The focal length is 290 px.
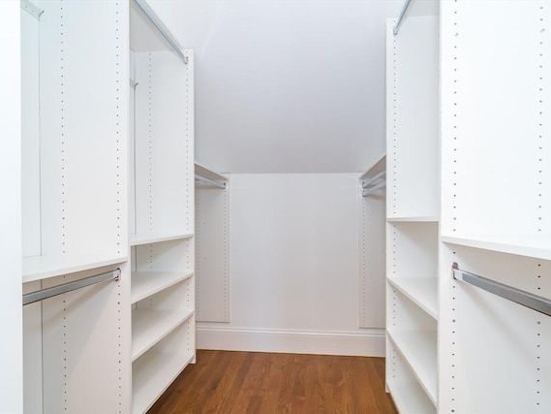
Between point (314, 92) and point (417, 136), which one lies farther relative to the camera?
point (314, 92)

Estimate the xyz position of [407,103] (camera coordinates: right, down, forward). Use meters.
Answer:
(0.63, -0.50, 1.39)

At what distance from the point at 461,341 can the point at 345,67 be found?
1476 mm

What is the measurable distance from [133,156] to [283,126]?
94cm

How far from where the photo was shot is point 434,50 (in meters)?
1.35

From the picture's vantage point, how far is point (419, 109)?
138cm

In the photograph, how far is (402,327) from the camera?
1453 millimetres

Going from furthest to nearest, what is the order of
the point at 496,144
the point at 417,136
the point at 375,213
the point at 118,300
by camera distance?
the point at 375,213 → the point at 417,136 → the point at 118,300 → the point at 496,144

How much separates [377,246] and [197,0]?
1901 millimetres

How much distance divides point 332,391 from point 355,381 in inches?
7.3

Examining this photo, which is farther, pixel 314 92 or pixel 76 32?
pixel 314 92

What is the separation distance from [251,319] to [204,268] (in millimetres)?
535

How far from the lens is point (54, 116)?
3.63 feet

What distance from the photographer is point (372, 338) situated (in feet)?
6.91

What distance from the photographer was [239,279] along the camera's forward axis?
7.58 feet

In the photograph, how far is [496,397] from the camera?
2.57ft

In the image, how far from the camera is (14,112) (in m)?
0.52

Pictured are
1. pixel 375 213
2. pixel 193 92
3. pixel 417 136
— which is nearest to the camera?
pixel 417 136

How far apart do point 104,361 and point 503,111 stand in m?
1.52

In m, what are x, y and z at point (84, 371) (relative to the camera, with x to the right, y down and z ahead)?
(-0.68, 0.59, 1.08)

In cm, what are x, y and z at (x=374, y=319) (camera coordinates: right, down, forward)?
(73, 82, 213)

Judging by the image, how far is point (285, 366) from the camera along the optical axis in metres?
1.97

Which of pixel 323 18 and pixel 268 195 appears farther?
pixel 268 195
